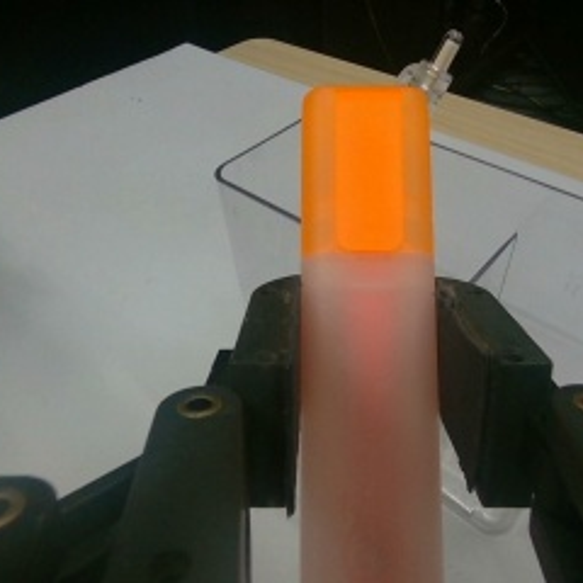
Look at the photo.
| object width the orange cap (centimetres) | 2 |
| camera-to-orange marker distance (centimetres) | 9 |
| the orange cap at 368,214 / the orange marker at 370,474 distance (centimetres) | 4 |
